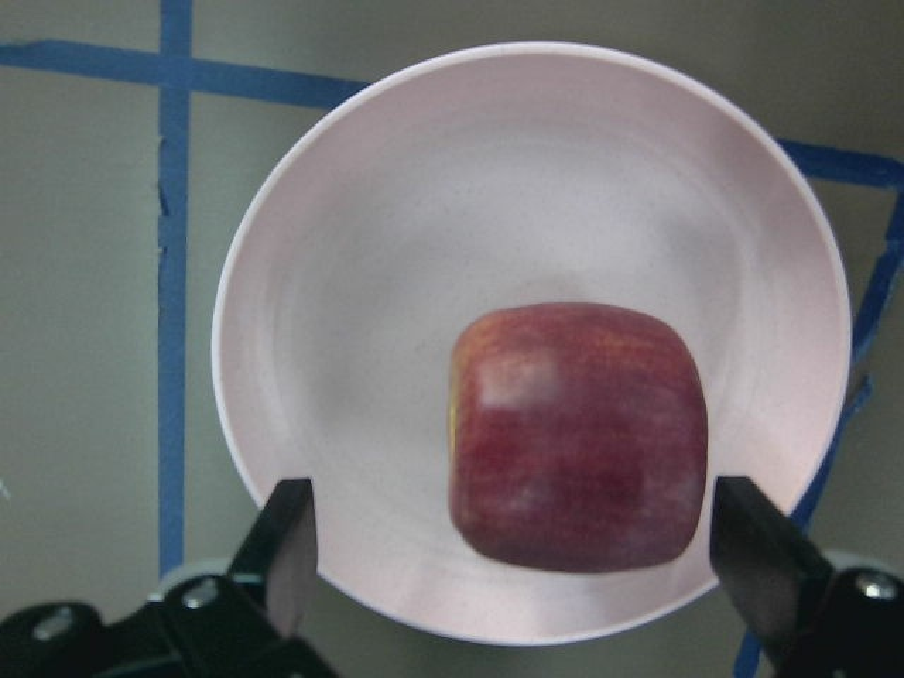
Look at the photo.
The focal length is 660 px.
> Give the lateral move that would center the gripper on the apple at pixel <579, 408>.
16 mm right
> What move in the plane perpendicular to the gripper's axis makes the tool tip face the bowl at pixel <513, 173> head-on?
3 mm right; 78 mm up
> Where is the apple at pixel <579, 408> vertically relative to where my hand is pointing, in the wrist camera image?
22 mm up
> Along the approach direction, how far must the gripper still advance to reach the bowl at pixel <513, 173>?
Approx. 63 mm
